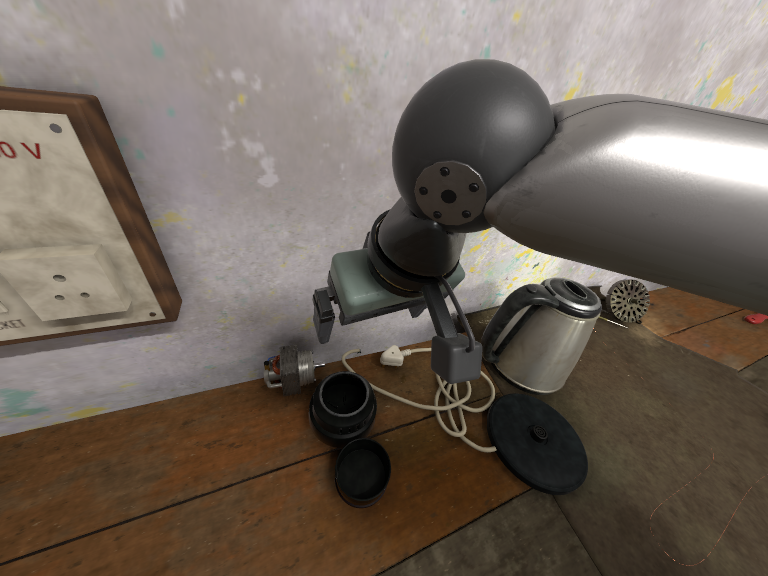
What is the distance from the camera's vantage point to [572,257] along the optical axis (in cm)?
12.8

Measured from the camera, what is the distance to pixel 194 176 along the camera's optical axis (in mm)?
305

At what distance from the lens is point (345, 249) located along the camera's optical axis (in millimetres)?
433

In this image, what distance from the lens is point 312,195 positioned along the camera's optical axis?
1.194 ft

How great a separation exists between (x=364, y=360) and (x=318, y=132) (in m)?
0.385

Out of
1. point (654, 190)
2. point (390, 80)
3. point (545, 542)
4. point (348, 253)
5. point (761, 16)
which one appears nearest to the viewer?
point (654, 190)

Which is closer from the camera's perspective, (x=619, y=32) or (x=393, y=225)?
(x=393, y=225)

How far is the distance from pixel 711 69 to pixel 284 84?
723 millimetres

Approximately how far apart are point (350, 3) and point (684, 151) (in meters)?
0.317

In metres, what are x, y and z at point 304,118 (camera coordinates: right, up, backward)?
(-0.089, 0.191, -0.309)

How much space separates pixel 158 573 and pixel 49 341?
310 mm

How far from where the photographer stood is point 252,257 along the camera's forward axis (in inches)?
15.20

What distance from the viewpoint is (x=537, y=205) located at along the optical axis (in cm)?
11.0

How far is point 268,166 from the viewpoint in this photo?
0.325 metres

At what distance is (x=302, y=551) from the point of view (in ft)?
1.020

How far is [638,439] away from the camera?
46.9 centimetres

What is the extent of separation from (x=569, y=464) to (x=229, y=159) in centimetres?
61.1

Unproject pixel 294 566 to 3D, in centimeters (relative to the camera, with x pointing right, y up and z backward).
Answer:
(-9.8, -30.5, -30.1)

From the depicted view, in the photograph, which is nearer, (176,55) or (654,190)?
(654,190)

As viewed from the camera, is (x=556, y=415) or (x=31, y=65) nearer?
(x=31, y=65)

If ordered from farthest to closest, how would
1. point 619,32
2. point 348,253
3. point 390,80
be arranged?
point 619,32, point 390,80, point 348,253

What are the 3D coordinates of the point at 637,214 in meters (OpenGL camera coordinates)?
(0.093, 0.027, -0.101)

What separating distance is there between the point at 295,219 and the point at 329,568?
16.29 inches
